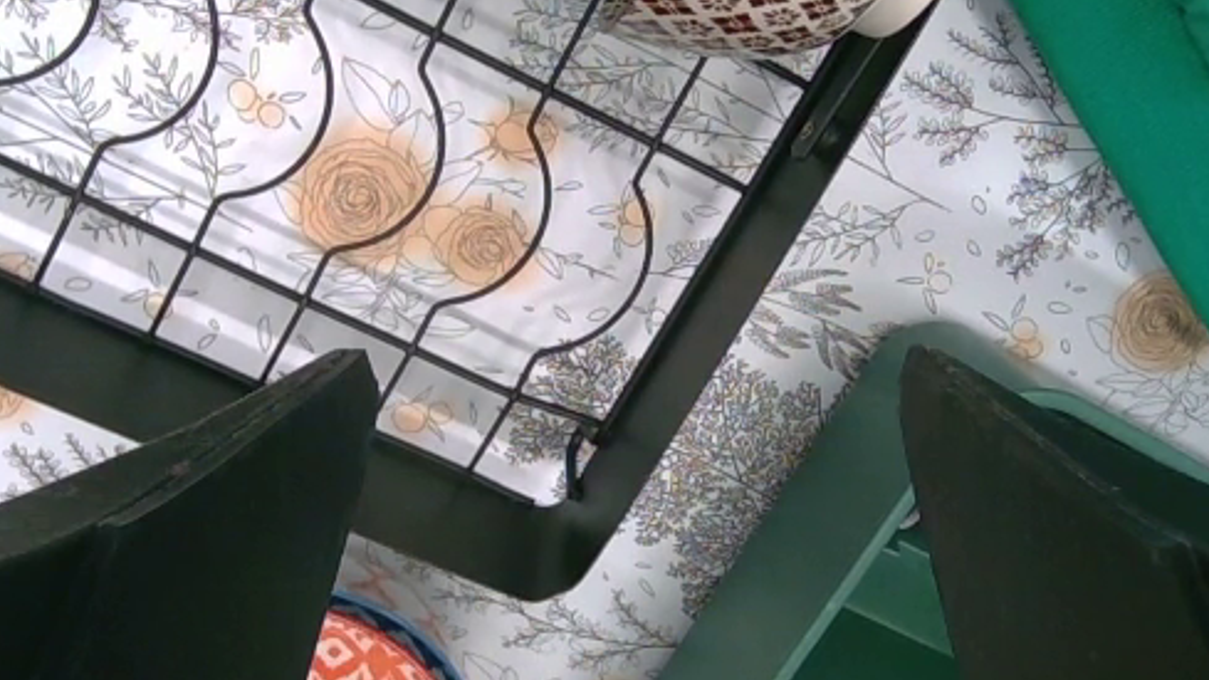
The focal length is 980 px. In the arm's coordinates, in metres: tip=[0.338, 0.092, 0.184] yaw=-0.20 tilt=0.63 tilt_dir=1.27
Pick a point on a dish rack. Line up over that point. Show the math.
Dish rack: pixel (18, 320)
Spot straight below the gripper: (605, 176)
Error right in the picture ~ -0.173 m
Error up in the picture ~ -0.034 m
Picture right, in the arm's axes = (cos(yaw), sin(yaw)) = (cos(-0.20), sin(-0.20)) = (0.980, -0.199)
Picture up, in the arm's axes = (-sin(yaw), cos(yaw)) = (0.199, 0.980)
Move = error right * picture right + error up * picture up = -0.173 * (0.980, -0.199) + (-0.034) * (0.199, 0.980) = (-0.176, 0.001) m
New position = tip + move = (0.338, 0.092) + (-0.176, 0.001) = (0.162, 0.093) m
Length of the move = sqrt((-0.176)**2 + 0.001**2) = 0.176 m
Lined up before moving (within 0.02 m)? 0.176 >= 0.02, so no
